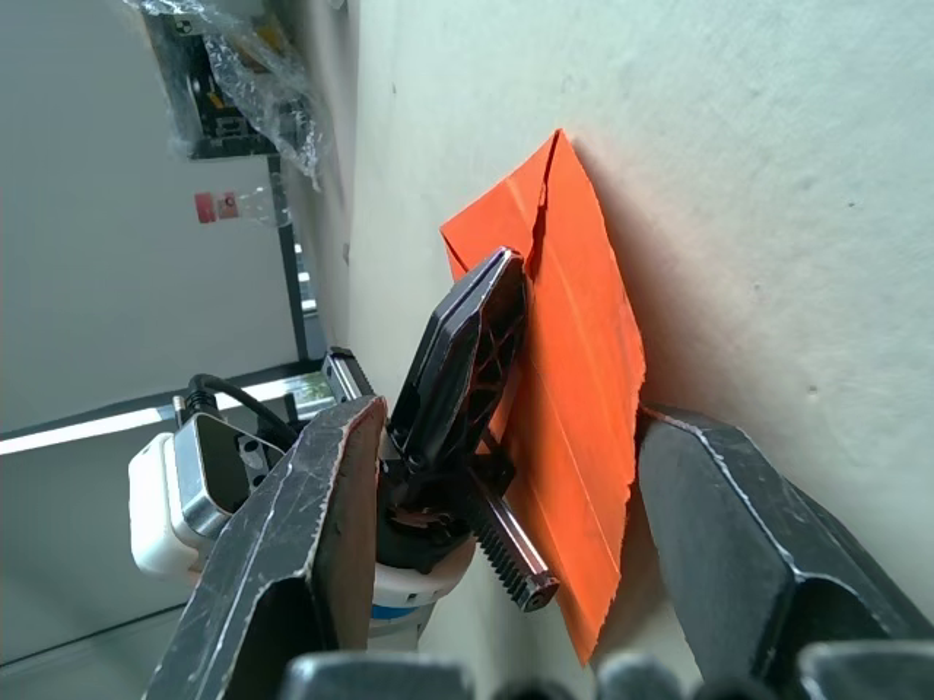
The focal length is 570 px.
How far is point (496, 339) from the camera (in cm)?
15.7
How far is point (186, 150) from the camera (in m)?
0.56
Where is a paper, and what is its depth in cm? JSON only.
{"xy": [565, 423], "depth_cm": 14.7}
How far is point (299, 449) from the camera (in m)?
0.08
